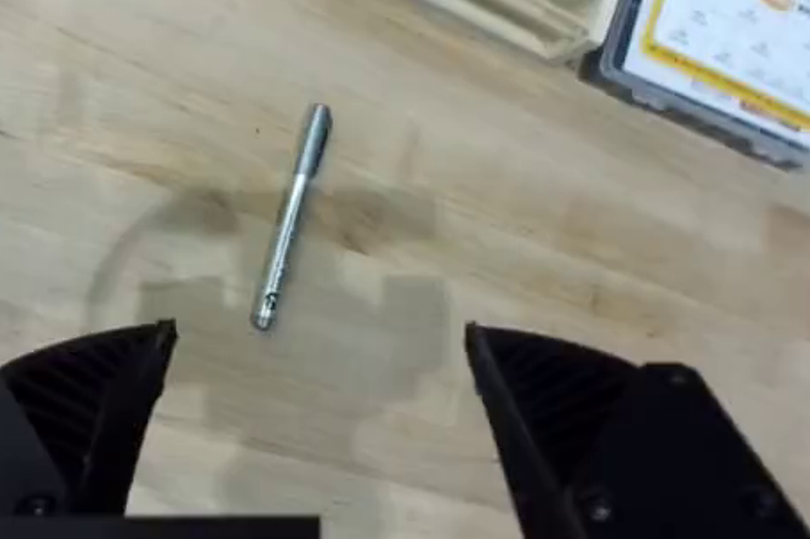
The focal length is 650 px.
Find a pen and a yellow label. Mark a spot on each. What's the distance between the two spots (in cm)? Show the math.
Pen: pixel (291, 216), depth ≈ 39.5 cm
Yellow label: pixel (750, 40), depth ≈ 42.8 cm
Offset across the image ≈ 32.4 cm
Depth offset = 42.8 - 39.5 = 3.3 cm
Straight-line distance = sqrt(offset across the image^2 + depth offset^2) = sqrt(32.4^2 + 3.3^2) = 32.6 cm
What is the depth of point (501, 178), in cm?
43.4
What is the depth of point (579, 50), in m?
0.406
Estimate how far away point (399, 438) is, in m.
0.428
